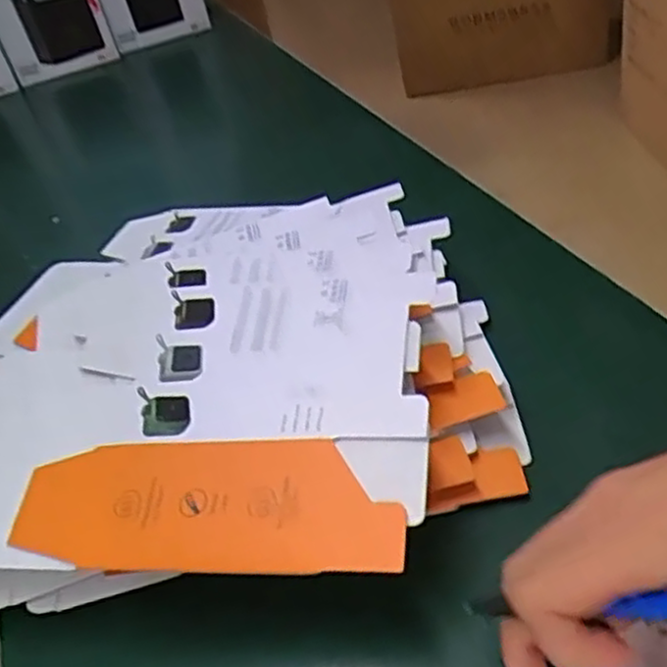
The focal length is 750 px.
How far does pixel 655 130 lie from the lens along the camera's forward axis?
180.2 cm

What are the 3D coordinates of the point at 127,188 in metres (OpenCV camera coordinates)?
(-0.314, -0.221, 1.162)

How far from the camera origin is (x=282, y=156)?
123.3cm

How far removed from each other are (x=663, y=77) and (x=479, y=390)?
169.7 centimetres

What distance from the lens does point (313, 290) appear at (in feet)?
1.31

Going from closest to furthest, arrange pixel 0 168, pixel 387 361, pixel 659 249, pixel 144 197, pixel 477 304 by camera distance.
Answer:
pixel 387 361, pixel 477 304, pixel 0 168, pixel 144 197, pixel 659 249

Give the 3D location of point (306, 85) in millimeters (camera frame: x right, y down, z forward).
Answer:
(-38, -357, 1083)

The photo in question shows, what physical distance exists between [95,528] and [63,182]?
86.3 centimetres

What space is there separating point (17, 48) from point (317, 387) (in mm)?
828

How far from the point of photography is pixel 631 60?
179.7 cm

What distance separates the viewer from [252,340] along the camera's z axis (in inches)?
15.29

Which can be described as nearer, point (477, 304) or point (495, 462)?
point (495, 462)

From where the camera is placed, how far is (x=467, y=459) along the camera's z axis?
1.238 feet

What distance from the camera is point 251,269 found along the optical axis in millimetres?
420

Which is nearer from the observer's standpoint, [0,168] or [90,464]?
[90,464]

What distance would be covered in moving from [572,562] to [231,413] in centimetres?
17.5

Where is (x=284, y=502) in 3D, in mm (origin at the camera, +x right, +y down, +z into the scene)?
(-21, 73, 329)

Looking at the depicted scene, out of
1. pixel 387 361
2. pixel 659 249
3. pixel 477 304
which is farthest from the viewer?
pixel 659 249

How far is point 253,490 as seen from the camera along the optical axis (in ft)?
1.10

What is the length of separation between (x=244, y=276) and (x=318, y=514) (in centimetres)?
15.0

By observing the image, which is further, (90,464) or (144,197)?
(144,197)

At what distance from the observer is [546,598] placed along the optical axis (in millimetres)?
251

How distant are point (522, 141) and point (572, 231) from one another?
258 millimetres
